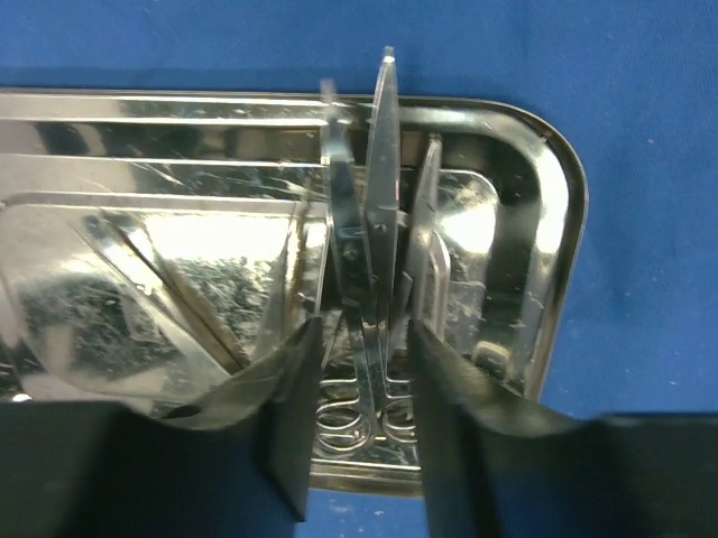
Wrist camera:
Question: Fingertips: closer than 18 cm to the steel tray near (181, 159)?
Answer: yes

